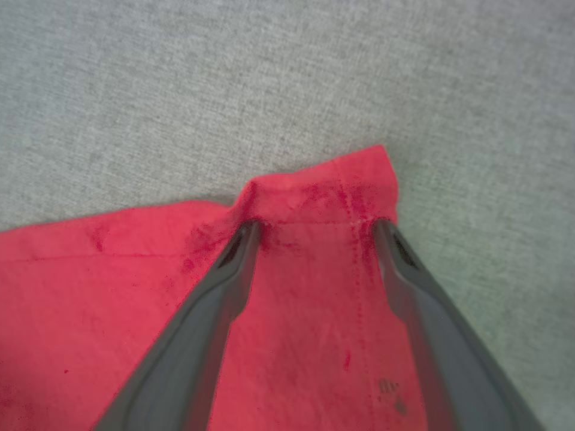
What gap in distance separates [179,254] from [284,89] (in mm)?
69

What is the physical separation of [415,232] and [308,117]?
5.5 cm

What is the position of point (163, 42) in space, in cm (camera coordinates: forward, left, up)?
(10.3, 4.3, 6.1)

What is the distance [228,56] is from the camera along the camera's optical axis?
0.101m

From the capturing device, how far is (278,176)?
0.329 ft

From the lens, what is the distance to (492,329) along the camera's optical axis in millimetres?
99

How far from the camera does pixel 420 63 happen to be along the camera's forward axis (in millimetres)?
94

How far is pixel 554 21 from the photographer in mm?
88

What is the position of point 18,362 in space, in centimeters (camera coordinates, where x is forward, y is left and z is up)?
(12.0, 10.8, -5.9)

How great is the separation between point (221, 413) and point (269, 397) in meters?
0.021

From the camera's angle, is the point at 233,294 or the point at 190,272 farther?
the point at 190,272

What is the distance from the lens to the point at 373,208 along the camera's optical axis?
0.319 feet

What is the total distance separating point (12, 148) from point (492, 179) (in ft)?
0.581

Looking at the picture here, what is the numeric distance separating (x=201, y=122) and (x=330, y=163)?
4.7 cm

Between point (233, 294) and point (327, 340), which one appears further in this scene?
point (327, 340)

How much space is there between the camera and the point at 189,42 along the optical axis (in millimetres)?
102

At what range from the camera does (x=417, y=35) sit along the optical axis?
93 millimetres

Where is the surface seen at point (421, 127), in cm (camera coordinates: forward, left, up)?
(9.6, -4.6, 3.0)

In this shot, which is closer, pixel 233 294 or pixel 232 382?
pixel 233 294

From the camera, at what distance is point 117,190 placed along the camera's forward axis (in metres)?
0.111

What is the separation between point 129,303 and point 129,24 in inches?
3.96
